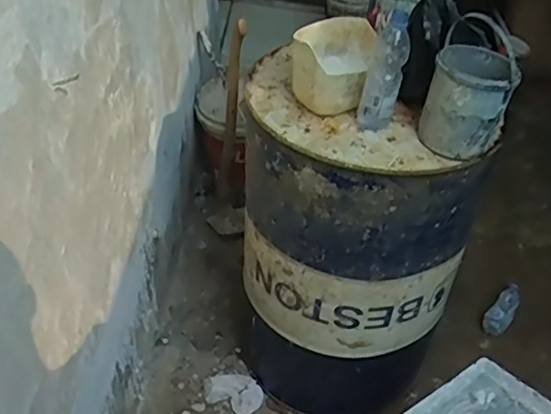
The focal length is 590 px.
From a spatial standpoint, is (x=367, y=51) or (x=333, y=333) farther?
(x=333, y=333)

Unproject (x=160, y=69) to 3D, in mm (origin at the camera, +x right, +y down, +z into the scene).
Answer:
(-345, -414, 1812)

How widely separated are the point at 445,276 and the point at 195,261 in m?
1.150

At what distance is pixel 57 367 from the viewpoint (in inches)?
39.91

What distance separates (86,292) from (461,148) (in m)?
0.783

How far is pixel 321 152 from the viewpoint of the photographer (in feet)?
3.754

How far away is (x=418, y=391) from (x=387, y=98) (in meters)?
1.029

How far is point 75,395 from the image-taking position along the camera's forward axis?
1.098 m

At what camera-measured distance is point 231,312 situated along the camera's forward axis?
206.1cm

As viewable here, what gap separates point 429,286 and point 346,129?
459 millimetres

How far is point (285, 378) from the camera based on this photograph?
5.516 ft

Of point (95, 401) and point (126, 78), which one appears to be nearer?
point (95, 401)

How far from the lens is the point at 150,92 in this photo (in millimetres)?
1694

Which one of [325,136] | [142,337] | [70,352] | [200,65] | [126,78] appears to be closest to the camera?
[70,352]

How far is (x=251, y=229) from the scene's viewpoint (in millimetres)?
1491

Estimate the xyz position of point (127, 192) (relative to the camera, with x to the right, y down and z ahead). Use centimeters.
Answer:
(-35.5, -3.4, 144.5)

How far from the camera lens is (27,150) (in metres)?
0.877

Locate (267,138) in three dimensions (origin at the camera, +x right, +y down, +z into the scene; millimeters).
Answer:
(-15, -139, 1209)

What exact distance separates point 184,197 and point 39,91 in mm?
1440

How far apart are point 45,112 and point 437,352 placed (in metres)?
1.528

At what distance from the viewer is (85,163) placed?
1.138 metres

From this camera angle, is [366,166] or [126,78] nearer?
[366,166]

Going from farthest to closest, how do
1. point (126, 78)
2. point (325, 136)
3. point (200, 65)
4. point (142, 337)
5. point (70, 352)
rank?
point (200, 65) → point (142, 337) → point (126, 78) → point (325, 136) → point (70, 352)
